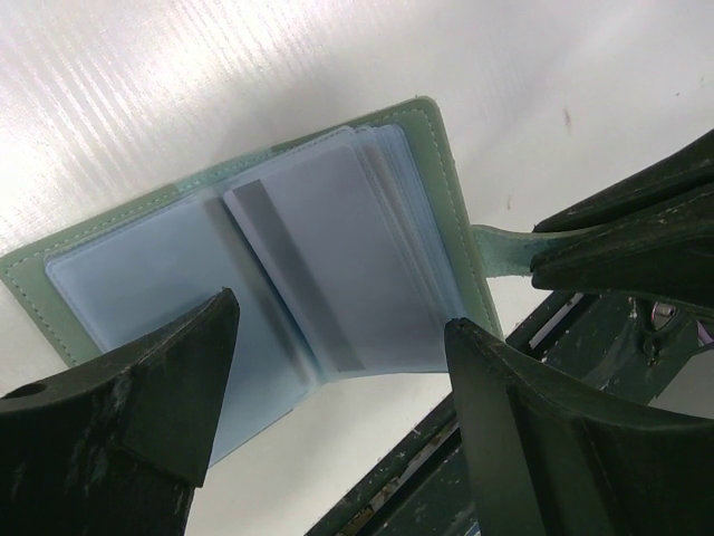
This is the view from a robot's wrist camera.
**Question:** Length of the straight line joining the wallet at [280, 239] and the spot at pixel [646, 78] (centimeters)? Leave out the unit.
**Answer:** 26.3

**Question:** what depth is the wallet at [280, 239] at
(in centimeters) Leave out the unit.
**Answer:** 15.4

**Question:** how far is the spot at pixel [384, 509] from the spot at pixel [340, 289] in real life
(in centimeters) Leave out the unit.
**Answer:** 15.3

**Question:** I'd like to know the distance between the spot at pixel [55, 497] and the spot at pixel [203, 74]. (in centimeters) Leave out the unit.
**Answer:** 13.5

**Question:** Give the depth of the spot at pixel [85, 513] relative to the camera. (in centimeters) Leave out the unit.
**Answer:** 6.9

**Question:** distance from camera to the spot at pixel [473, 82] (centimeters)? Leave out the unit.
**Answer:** 20.7

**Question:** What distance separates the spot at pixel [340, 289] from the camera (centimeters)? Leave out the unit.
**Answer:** 15.5

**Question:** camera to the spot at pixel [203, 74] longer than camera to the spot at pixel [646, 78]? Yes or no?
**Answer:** No.

